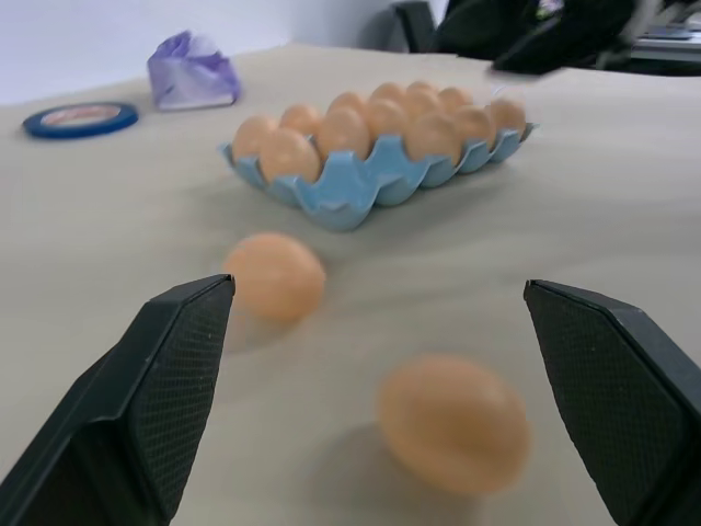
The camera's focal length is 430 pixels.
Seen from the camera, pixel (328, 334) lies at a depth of 20.3cm.
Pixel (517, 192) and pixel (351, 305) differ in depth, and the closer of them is pixel (351, 305).
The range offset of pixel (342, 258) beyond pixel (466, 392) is 13.0cm.
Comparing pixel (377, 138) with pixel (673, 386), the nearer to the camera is pixel (673, 386).
